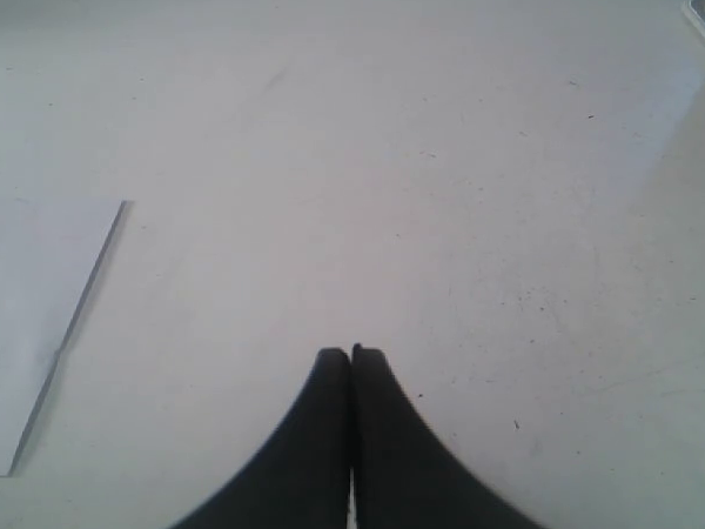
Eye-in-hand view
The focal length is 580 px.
**Which is the more faraway one, the spot at (702, 328) or the spot at (510, 51)?
1: the spot at (702, 328)
2: the spot at (510, 51)**
2

**Which has the lower depth value, the spot at (550, 422) or the spot at (458, 82)?
1: the spot at (550, 422)
2: the spot at (458, 82)**
1

**Given 20 cm, is the spot at (418, 369) nearer the camera than that?
1: No
2: Yes**
1

**What's the depth to the paper sheet @ (27, 320)?
1: 25.9 cm
2: 7.3 cm
3: 13.7 cm
4: 3.8 cm**
1

**Need depth of the spot at (417, 423) from the camera.
1: 18.8 cm
2: 8.8 cm
3: 40.1 cm
4: 85.5 cm**
2

**Is it more than 10 cm from the camera to the spot at (21, 172)?
1: No
2: Yes**
2

